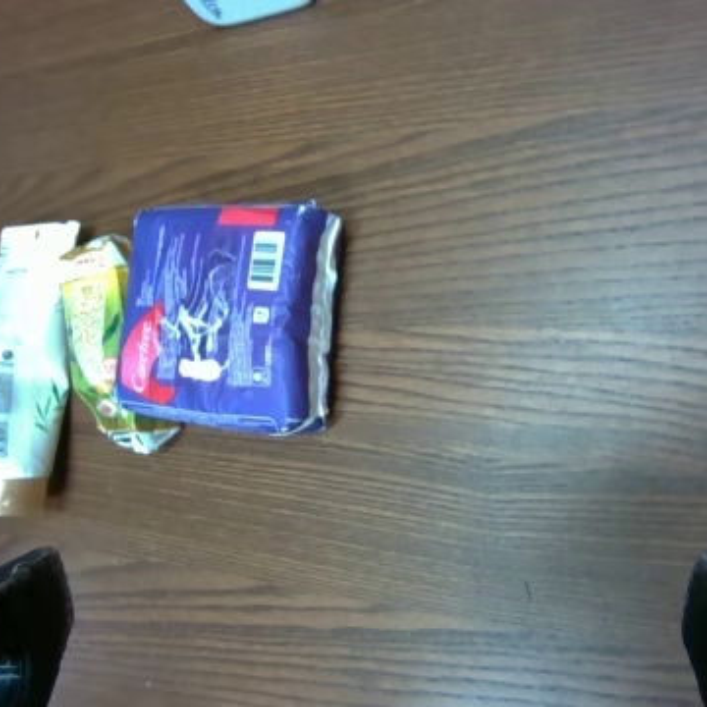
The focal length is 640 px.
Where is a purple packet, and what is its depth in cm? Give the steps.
Position in the image: (232, 264)
Opposite edges: (220, 427), (236, 206)
Span in pixels = √((236 − 220)² + (427 − 206)²) = 222 px
True span ≈ 12.7 cm
Distance = focal length × true span ÷ span in pixels = 640 × 12.7 ÷ 222 = 36.6 cm
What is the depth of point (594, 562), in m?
0.334
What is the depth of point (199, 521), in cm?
42.6
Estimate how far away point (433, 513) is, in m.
0.368
